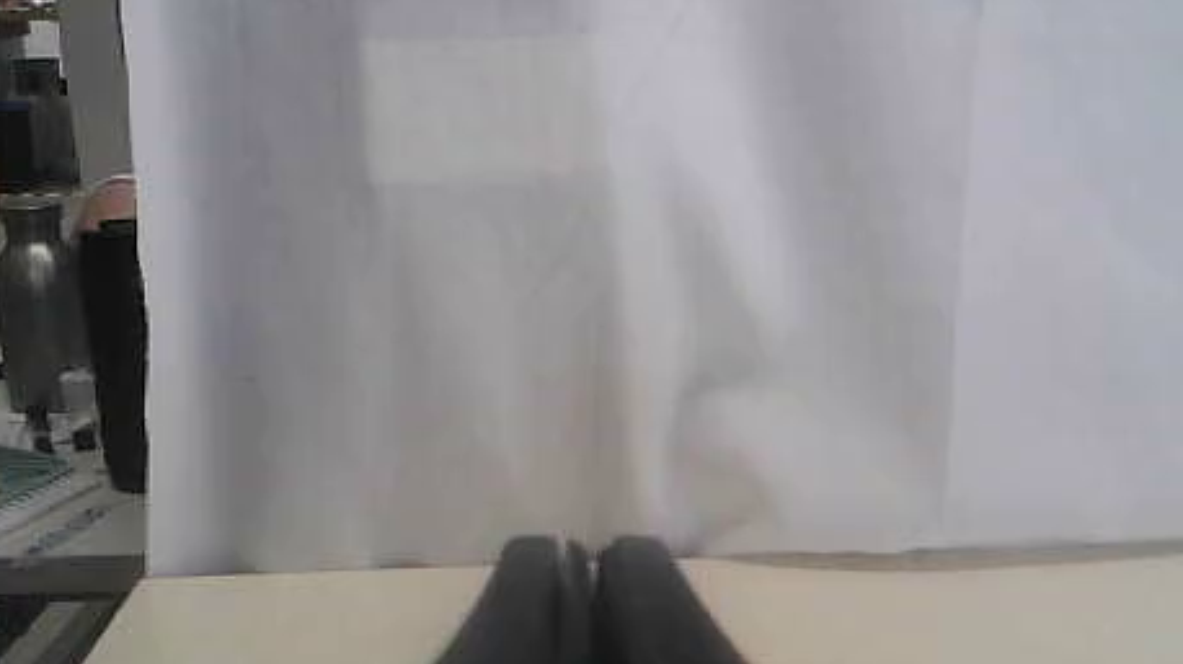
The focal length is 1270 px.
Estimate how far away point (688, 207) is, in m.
0.663
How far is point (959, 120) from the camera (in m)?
0.653
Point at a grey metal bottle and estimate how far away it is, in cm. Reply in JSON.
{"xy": [34, 282], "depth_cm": 101.7}
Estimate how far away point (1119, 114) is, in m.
0.658
